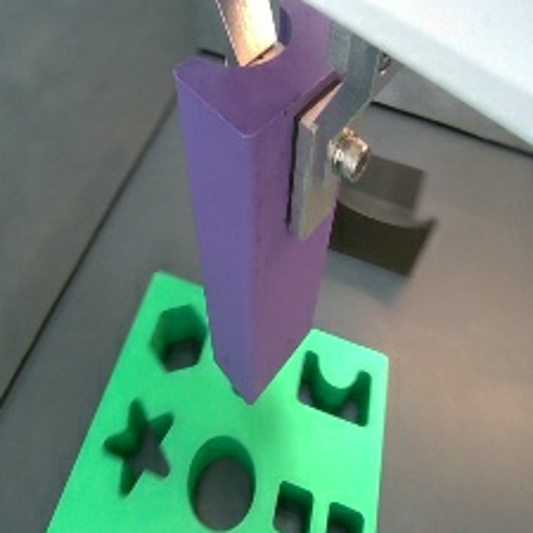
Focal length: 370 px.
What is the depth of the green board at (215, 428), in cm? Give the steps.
Physical size: about 23.5 cm
Edges: (95, 419), (383, 442)
Size in pixels = sqrt((383 - 95)^2 + (442 - 419)^2) = 289 px
Distance = focal length * physical size / size in pixels = 370 * 23.5 / 289 = 30.1 cm
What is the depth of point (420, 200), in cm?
49.2
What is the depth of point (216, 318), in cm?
20.0
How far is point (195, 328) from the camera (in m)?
0.370
